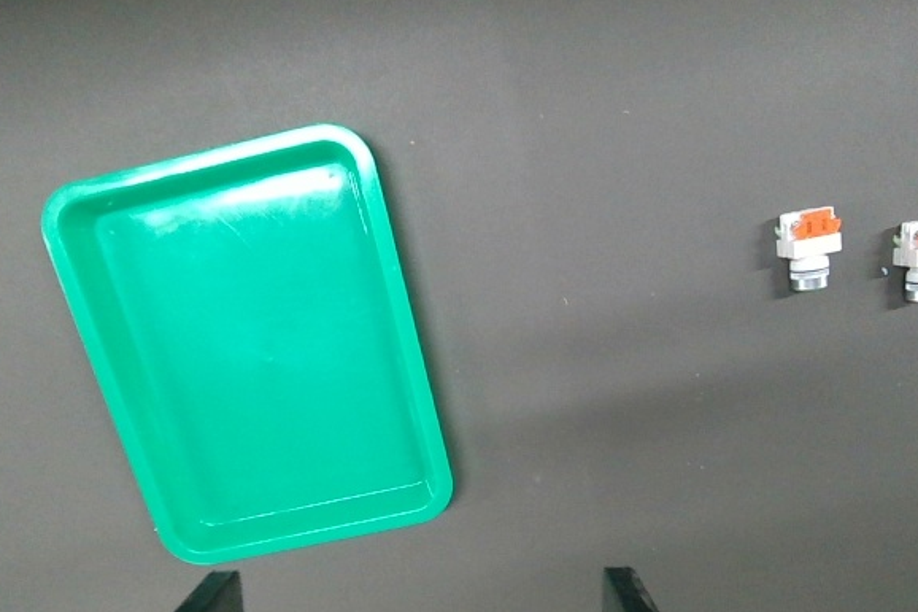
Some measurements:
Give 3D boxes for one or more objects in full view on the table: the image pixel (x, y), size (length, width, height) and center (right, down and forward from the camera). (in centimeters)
white orange connector: [806, 239], [6.2, 3.8, 3.0], [27.4, -4.5, 49.2] cm
green plastic tray: [243, 318], [32.7, 26.1, 3.0], [-16.2, 4.4, 51.0] cm

